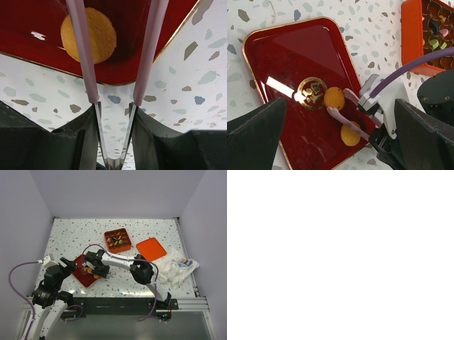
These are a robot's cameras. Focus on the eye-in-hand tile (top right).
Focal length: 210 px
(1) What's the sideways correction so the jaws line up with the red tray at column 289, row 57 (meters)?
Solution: 0.091 m to the left
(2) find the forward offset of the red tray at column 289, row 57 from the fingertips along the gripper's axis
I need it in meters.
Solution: 0.158 m
